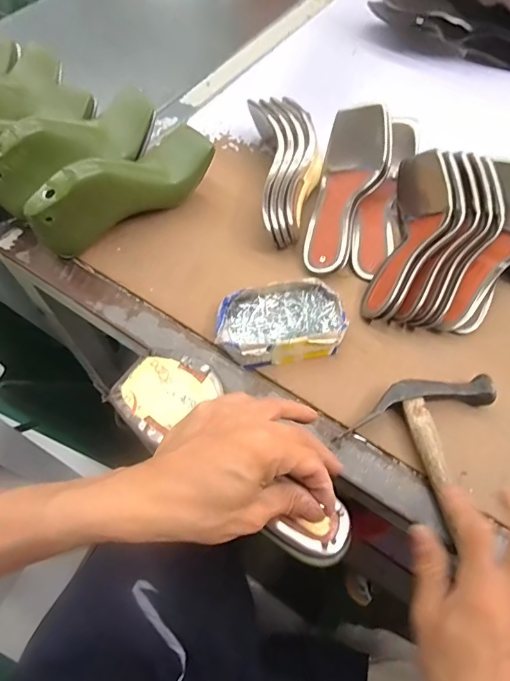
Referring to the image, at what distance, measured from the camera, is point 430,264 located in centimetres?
45.1

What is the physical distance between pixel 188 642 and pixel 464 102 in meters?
0.864

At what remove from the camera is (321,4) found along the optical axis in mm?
800

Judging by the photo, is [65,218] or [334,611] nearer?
[65,218]

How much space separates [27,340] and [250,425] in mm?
1273

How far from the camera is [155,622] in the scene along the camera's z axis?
1.640 feet

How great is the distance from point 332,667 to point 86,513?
0.475 meters

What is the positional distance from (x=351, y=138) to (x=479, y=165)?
0.150 metres

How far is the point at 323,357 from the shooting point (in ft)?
1.457

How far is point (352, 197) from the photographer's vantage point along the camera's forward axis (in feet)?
1.680

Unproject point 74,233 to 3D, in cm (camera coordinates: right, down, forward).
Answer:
(-19.6, -11.6, 46.8)

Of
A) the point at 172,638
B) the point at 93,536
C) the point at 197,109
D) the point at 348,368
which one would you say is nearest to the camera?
the point at 93,536

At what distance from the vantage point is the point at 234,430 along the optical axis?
0.269 metres

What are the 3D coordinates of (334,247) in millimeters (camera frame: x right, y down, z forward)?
(90, -104, 487)

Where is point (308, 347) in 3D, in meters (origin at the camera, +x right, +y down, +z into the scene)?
(0.053, 0.007, 0.430)

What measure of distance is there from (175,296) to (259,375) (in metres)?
0.135

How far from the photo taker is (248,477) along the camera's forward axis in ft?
0.832

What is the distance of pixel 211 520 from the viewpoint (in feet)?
0.811

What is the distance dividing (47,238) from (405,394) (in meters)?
0.393

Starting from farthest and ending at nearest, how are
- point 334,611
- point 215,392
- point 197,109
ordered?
point 334,611, point 197,109, point 215,392

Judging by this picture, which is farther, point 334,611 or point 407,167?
point 334,611

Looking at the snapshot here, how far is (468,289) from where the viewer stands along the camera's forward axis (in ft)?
1.508

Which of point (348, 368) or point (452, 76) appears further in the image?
point (452, 76)
